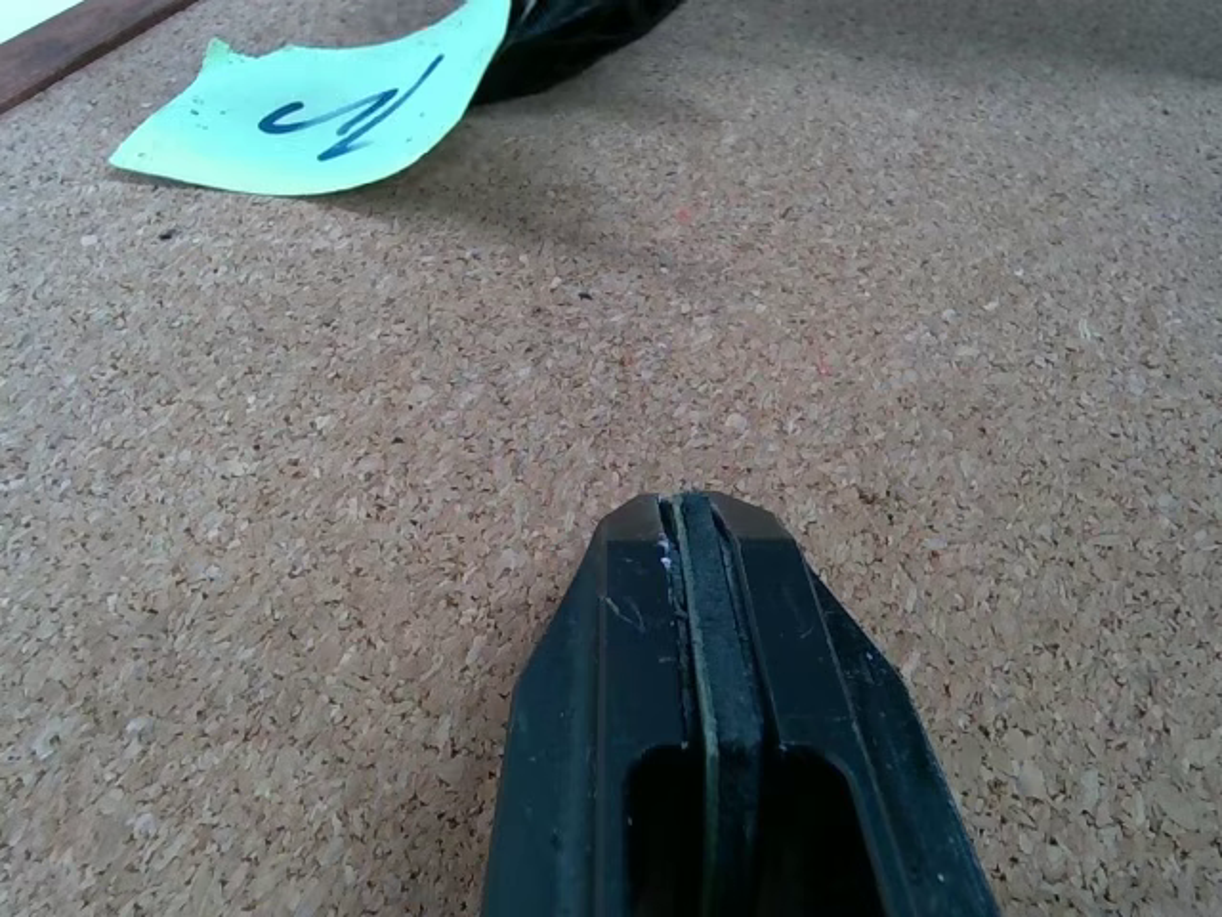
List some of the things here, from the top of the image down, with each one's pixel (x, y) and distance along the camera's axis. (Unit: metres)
- black plastic bag: [547, 42], 0.159 m
- green sticky note: [289, 121], 0.160 m

